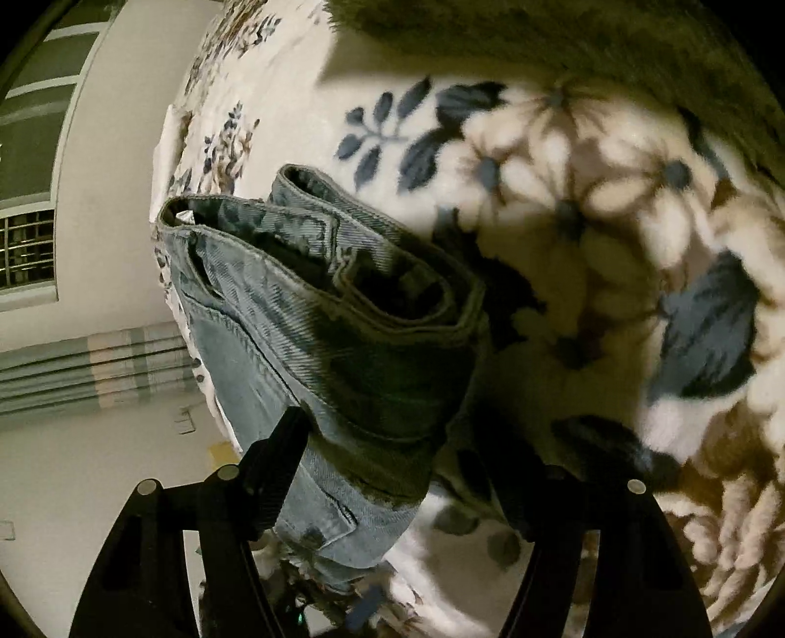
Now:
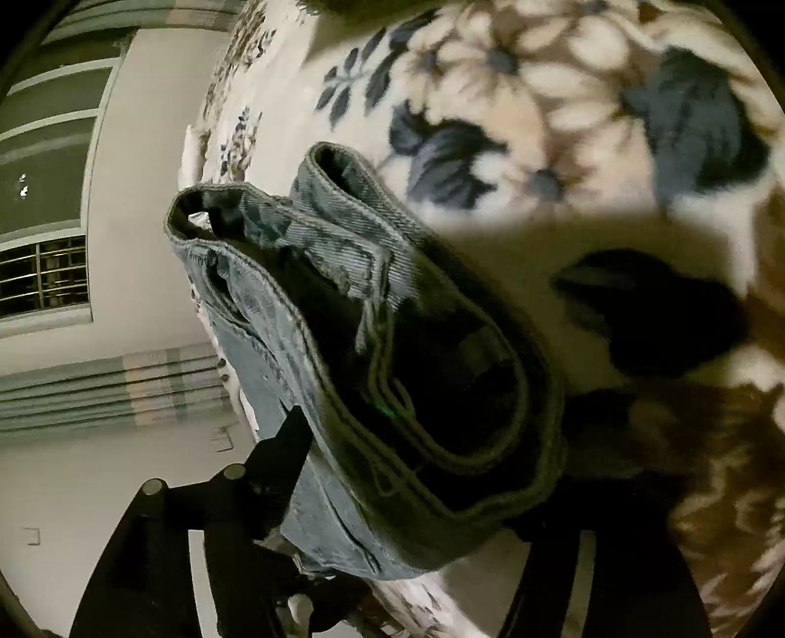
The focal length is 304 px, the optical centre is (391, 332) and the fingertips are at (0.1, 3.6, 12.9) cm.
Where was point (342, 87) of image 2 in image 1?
[371, 143]
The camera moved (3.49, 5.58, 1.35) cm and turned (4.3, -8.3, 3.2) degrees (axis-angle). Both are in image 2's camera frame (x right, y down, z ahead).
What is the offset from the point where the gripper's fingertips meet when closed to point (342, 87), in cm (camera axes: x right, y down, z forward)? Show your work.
Match in image 1: (371, 143)
Lens distortion: too large to triangulate
Estimated depth ≈ 13.6 cm
Right of the camera ≈ -2.9 cm
Down from the camera ≈ -14.7 cm
Offset = (right, down, depth) - fingertips = (-2.9, -14.7, 13.6) - (0.1, 3.6, 12.9) = (-3.0, -18.3, 0.7) cm
Would the fingertips close on that exact spot? no
